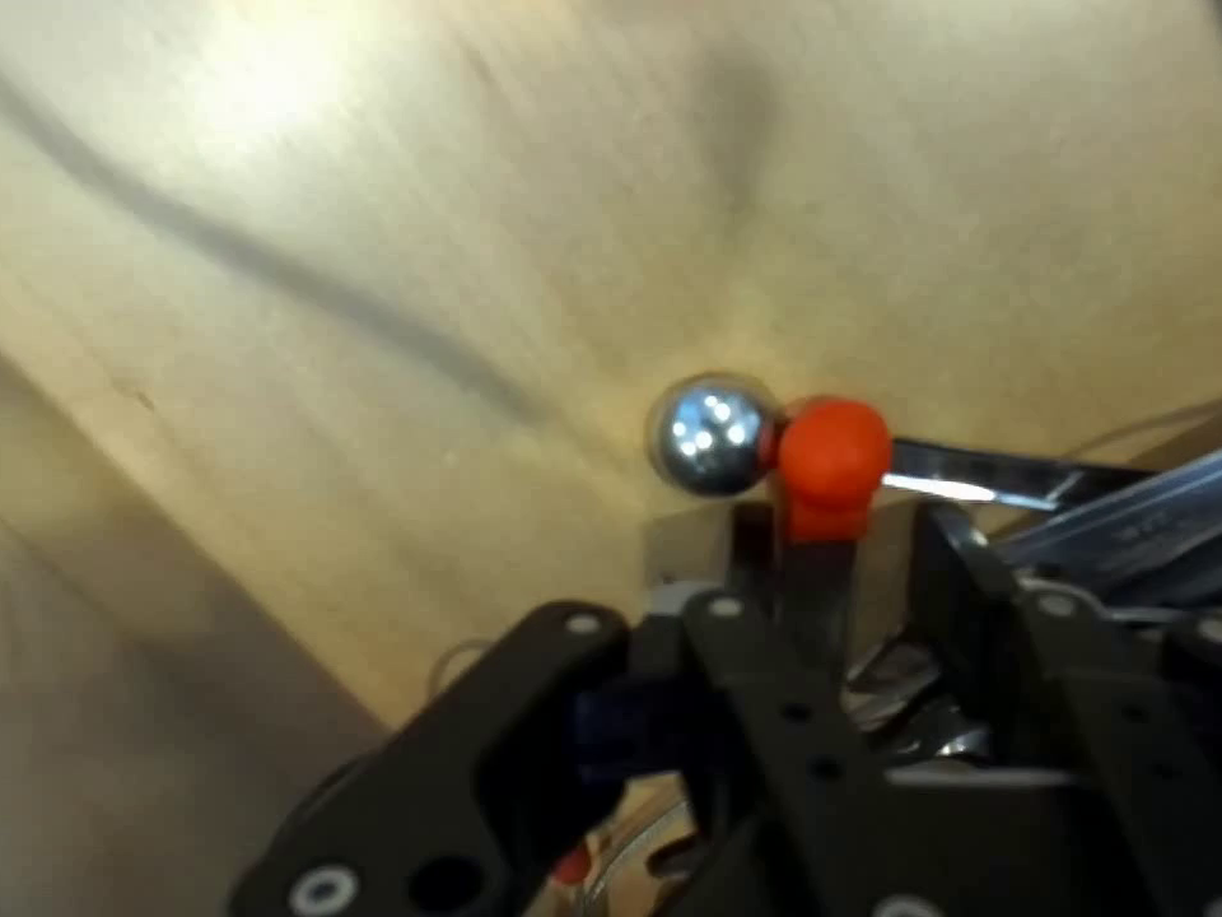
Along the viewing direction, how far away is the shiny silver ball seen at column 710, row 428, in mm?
157 mm
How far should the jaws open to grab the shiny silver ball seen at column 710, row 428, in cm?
2.1 cm
